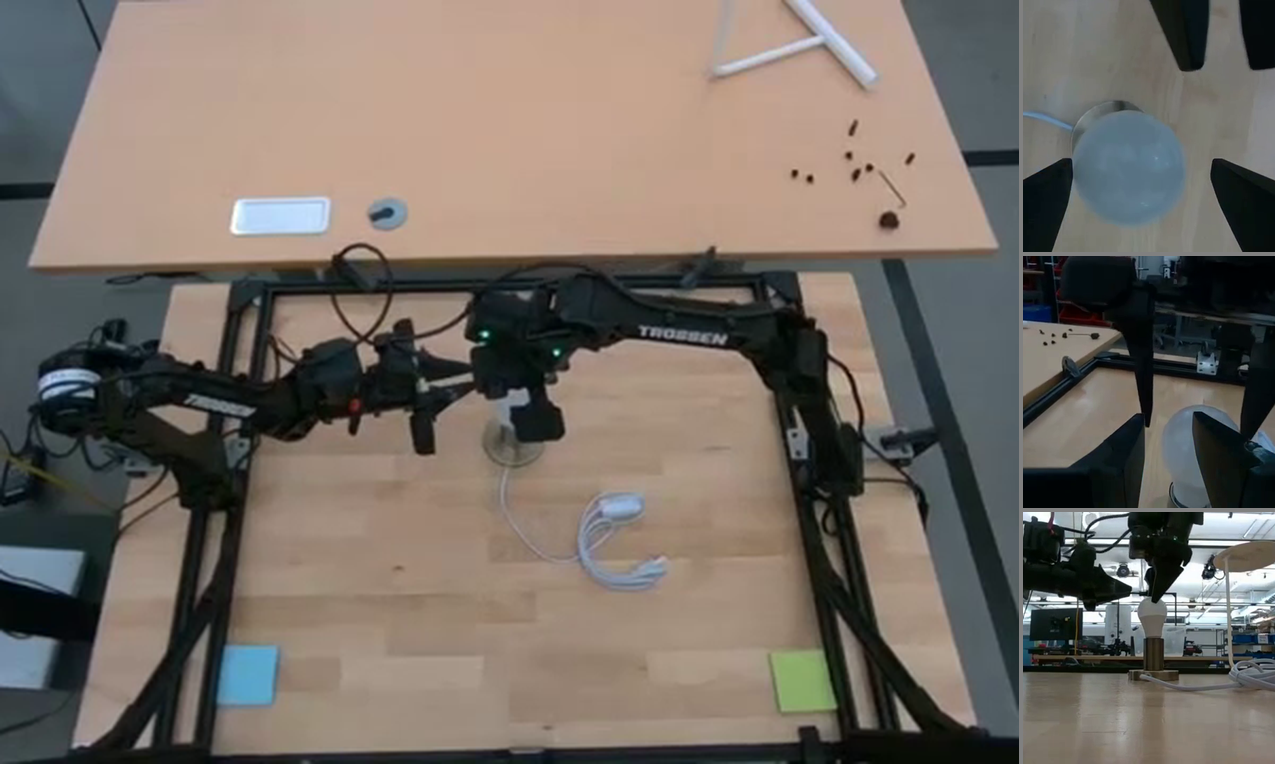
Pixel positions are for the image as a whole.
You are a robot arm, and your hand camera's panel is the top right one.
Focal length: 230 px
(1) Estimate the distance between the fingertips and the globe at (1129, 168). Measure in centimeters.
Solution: 0.7
